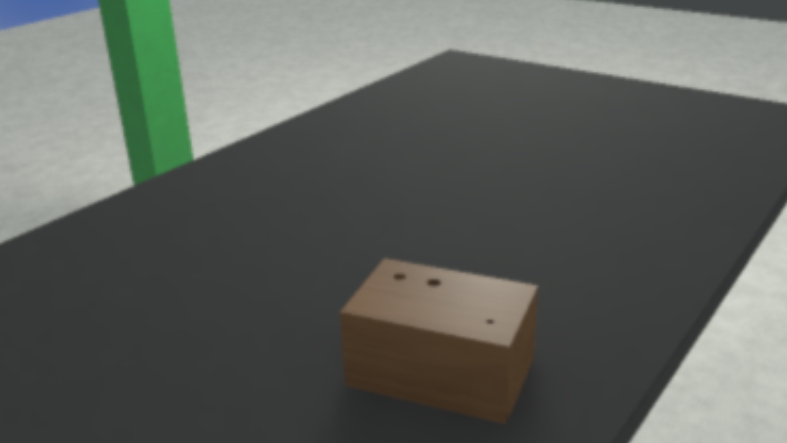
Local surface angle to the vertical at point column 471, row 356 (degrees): 0
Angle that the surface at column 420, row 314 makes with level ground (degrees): 0
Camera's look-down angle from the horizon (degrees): 27
